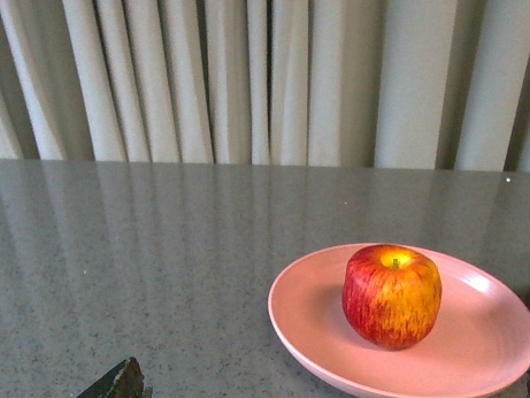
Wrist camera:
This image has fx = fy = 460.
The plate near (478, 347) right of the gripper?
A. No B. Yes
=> B.
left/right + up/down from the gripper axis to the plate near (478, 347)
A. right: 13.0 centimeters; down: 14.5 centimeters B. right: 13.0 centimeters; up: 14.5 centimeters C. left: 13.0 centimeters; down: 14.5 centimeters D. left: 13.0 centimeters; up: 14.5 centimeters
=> A.
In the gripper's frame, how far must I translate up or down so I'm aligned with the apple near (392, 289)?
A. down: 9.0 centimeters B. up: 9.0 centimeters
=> A.
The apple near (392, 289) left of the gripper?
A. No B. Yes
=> A.
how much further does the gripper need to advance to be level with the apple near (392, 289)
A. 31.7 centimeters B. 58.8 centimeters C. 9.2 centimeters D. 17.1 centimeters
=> D.
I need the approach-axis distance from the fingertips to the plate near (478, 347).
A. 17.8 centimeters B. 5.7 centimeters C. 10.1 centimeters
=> A.
